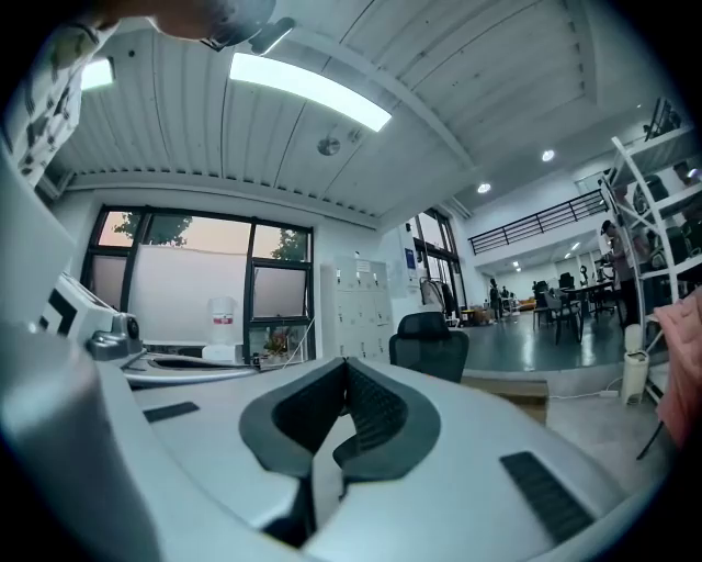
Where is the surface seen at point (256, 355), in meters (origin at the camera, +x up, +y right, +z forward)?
(-1.041, -1.268, 1.991)

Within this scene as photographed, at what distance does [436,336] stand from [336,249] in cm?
199.0

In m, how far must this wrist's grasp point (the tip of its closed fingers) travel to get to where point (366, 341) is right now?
2.006

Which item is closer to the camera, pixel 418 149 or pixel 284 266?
pixel 418 149

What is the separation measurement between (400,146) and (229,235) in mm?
2465

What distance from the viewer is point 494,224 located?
4.731 m

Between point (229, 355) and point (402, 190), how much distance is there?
2975 mm

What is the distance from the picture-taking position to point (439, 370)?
82.1 cm

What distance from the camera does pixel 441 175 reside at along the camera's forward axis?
75.71 inches

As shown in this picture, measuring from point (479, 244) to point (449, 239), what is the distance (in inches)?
50.98

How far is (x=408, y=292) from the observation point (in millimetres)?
3192

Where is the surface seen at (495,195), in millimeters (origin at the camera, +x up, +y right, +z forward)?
(3012, 5301, 4493)

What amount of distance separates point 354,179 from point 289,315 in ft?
7.034

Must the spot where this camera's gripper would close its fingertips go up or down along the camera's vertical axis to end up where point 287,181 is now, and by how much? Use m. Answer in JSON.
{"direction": "up", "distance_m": 1.365}

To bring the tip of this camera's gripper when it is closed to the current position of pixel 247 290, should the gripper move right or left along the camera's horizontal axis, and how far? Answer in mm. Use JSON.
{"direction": "left", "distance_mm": 1318}

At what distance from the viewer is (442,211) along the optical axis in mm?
5435

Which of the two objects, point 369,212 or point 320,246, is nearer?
point 320,246

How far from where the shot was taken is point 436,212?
542.3cm

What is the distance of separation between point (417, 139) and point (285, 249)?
225.6cm

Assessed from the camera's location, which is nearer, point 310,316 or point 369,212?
point 310,316

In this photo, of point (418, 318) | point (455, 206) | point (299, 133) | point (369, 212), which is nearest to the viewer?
point (418, 318)

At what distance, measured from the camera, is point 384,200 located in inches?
99.60

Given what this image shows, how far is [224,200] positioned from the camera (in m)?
1.780

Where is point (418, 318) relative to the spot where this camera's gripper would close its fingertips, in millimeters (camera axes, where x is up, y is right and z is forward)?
(-204, 456, 904)

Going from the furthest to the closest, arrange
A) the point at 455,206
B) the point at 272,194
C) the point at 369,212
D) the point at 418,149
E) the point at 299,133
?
the point at 455,206 > the point at 369,212 > the point at 272,194 > the point at 418,149 > the point at 299,133

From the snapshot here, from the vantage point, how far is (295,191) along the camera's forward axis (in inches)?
86.42

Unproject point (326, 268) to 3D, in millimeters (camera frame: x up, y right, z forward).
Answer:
(138, -291, 2128)
